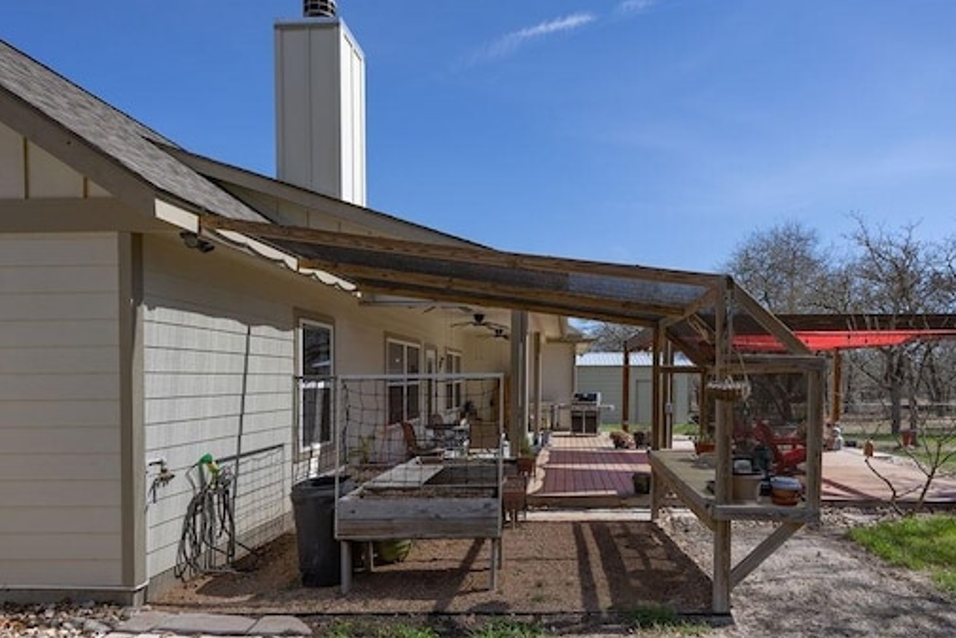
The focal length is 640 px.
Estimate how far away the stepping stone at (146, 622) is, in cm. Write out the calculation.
Opposite edges: (120, 621), (166, 620)
Physical span ≈ 30.5 cm
Apparent span = √((166 − 120)² + (621 − 620)²) = 46 px
Depth = focal length × physical span ÷ apparent span = 640 × 30.5 ÷ 46 = 424.3 cm
